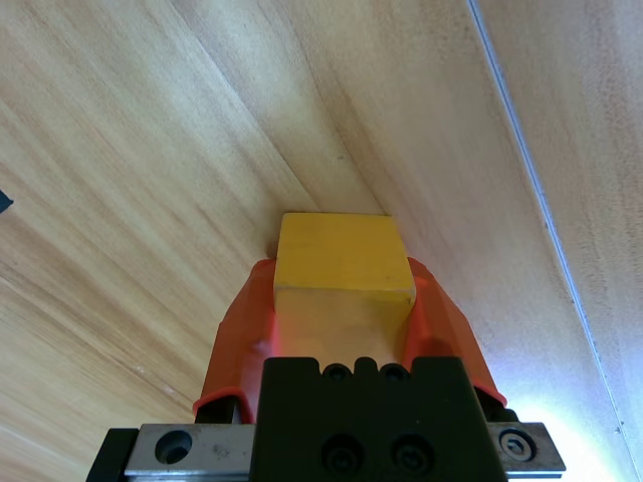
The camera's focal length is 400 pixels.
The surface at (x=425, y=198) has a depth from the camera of 13 cm.
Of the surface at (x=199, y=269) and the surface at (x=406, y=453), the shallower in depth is the surface at (x=406, y=453).
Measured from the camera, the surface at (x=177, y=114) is 12 cm away.
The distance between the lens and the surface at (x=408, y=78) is 11 cm.
